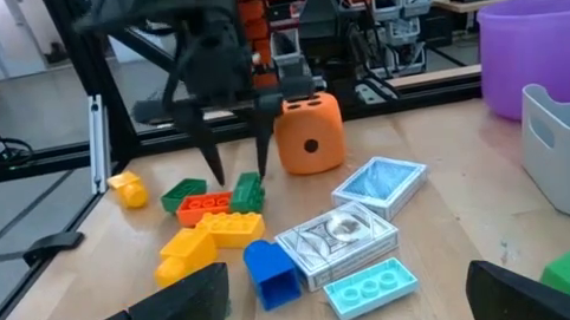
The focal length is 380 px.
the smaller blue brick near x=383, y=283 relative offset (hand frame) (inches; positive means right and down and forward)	[2, 4, 6]
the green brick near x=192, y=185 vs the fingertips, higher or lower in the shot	higher
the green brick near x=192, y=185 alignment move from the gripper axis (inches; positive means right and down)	[-6, 3]
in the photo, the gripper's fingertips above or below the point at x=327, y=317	above
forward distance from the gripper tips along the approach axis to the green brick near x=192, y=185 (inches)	13
